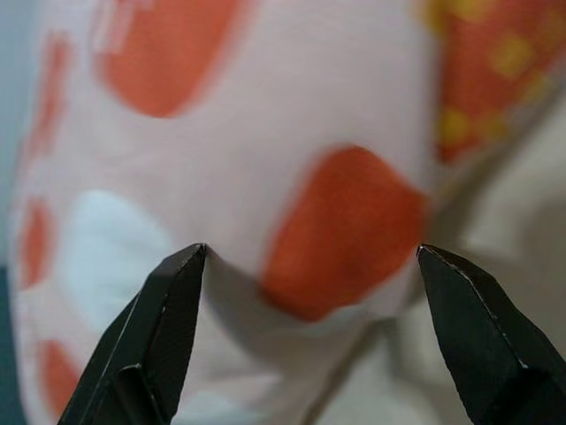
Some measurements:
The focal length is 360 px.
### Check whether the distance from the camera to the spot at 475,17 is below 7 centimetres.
Nope

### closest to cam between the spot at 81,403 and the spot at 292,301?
The spot at 81,403

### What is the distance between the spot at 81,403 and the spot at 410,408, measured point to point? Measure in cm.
About 10.1 centimetres

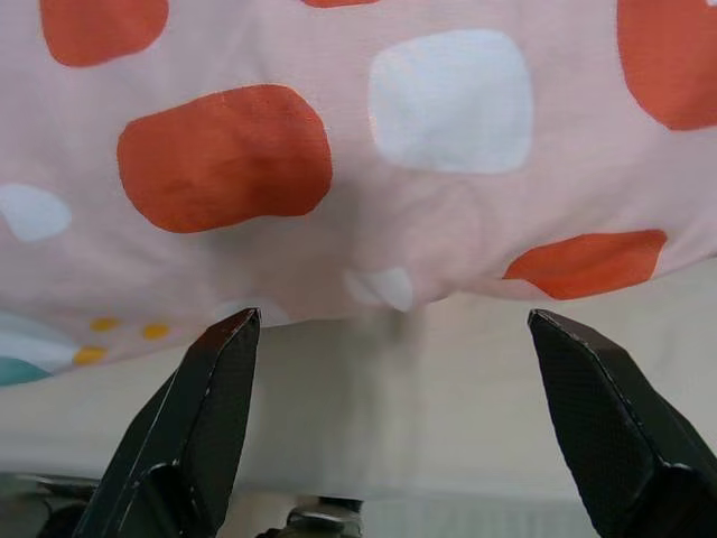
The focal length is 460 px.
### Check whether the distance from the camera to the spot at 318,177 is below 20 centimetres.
Yep

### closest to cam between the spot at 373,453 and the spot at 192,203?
The spot at 192,203

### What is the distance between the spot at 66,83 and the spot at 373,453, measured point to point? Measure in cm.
About 20.0 centimetres

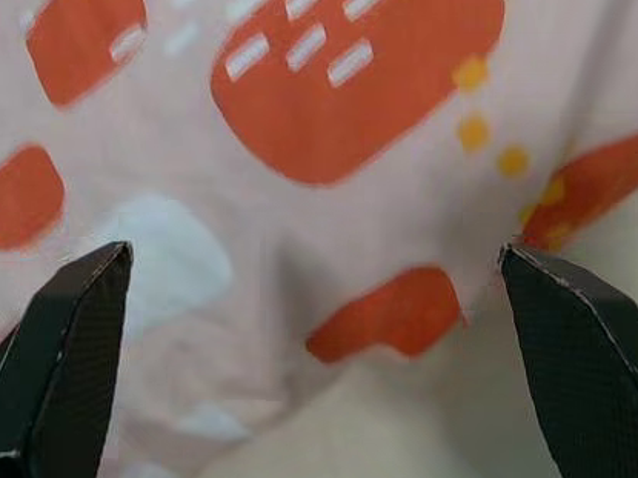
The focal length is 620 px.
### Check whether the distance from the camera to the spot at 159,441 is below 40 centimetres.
Yep

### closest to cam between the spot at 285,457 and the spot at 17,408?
The spot at 17,408

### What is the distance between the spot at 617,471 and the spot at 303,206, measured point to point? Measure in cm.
About 11.4 centimetres

